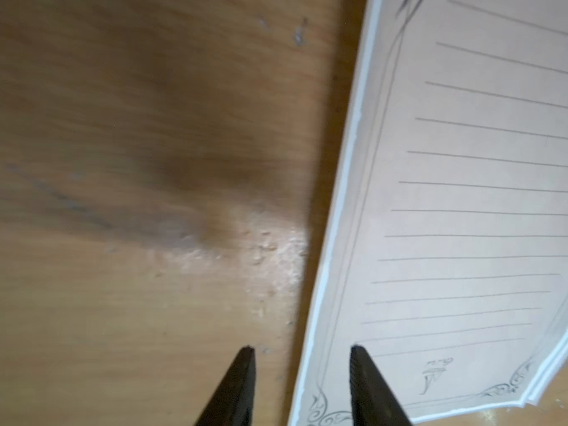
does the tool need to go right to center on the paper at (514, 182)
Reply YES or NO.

YES

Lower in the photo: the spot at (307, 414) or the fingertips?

the spot at (307, 414)

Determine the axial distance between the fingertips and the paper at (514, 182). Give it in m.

0.057

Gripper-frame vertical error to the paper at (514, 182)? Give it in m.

up: 0.037

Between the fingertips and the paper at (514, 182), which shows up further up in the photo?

the paper at (514, 182)

